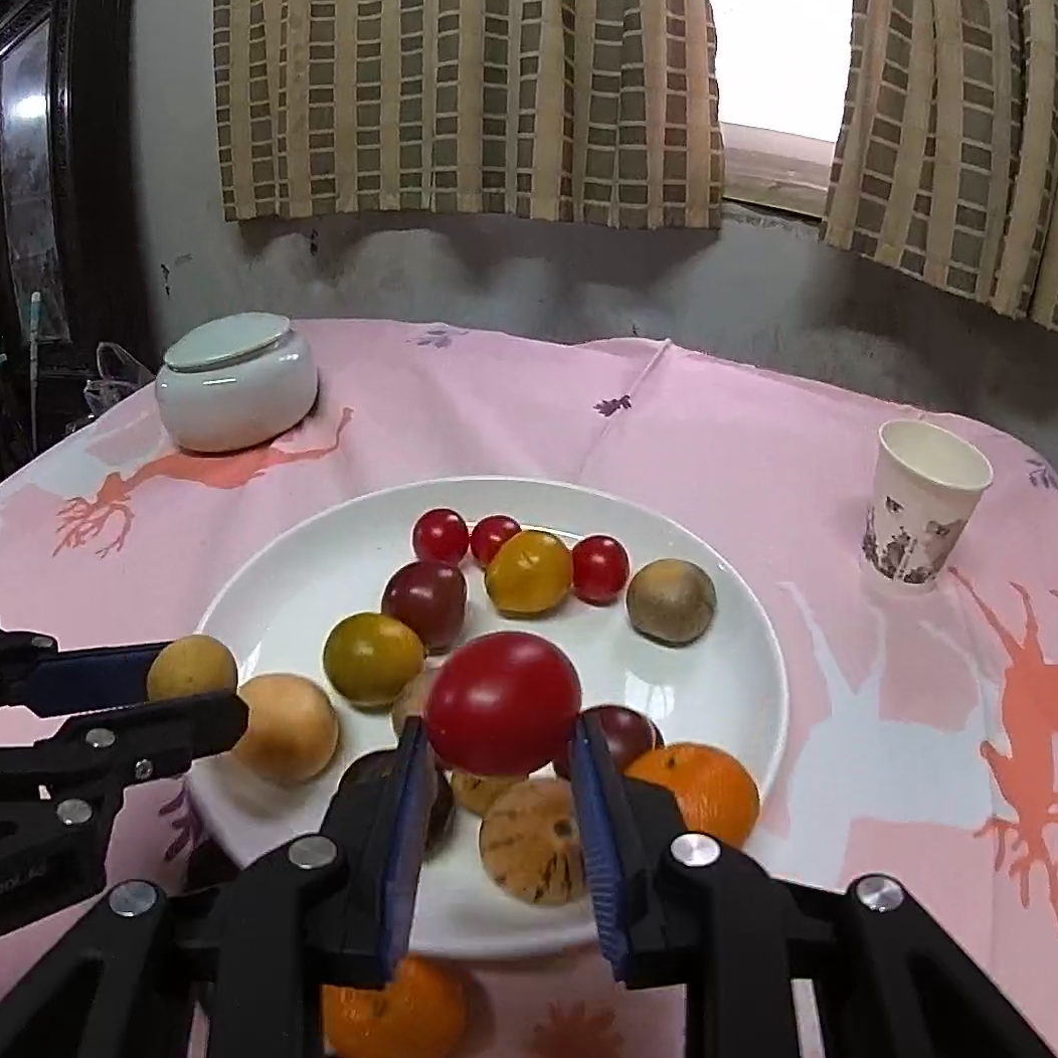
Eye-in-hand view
If the paper cup slid into the speckled tan fruit at pixel (532, 840), which way would the speckled tan fruit at pixel (532, 840) get knocked from the camera's view, left or right? Answer: left
To stop the dark red tomato at pixel (426, 603) from being pushed sideways into the paper cup, which side of the dark red tomato at pixel (426, 603) should a stopper go on, left or right, as the camera sees it? Answer: right
Is the statement that the white lidded bowl at pixel (235, 395) outsizes the brownish round fruit at pixel (671, 601) in real life untrue? Answer: no
